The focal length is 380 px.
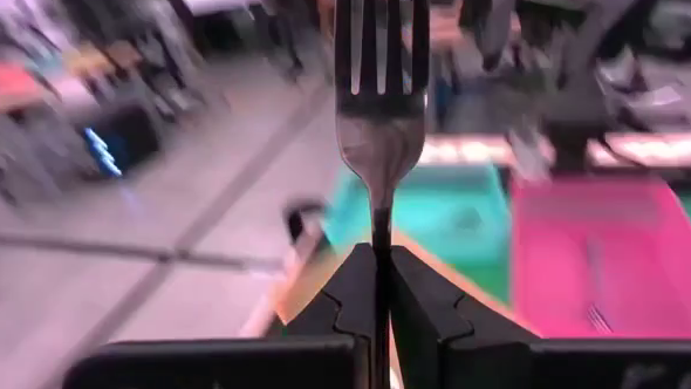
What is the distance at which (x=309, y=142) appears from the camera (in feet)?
9.937

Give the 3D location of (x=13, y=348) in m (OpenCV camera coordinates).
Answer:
(-1.504, 0.697, 1.700)

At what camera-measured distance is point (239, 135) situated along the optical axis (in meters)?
3.388

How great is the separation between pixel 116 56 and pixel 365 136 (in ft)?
12.572

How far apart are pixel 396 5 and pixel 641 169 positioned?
657 mm

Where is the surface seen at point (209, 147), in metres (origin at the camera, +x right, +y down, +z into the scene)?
(-1.178, -0.409, 3.273)

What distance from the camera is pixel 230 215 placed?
2326mm

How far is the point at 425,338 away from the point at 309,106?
3.731 metres

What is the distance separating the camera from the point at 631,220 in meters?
0.508

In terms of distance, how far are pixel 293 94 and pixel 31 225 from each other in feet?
8.302

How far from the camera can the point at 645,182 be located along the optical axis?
48.3 centimetres

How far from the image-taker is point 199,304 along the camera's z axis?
1.740 metres

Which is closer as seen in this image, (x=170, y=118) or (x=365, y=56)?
(x=365, y=56)

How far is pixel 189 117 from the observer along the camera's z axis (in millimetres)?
3997

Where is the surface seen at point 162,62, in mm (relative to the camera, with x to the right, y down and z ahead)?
(-1904, -1368, 3924)

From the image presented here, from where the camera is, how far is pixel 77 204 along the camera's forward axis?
9.150 feet

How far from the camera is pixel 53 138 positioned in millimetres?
2742

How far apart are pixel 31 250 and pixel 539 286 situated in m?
2.942

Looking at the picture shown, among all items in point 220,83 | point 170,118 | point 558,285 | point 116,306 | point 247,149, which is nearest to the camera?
point 558,285

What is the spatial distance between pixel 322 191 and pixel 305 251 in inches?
71.31

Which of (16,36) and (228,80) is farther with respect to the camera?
(228,80)

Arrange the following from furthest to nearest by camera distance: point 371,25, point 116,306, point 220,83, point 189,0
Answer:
1. point 220,83
2. point 189,0
3. point 116,306
4. point 371,25

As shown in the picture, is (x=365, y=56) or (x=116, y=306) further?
(x=116, y=306)
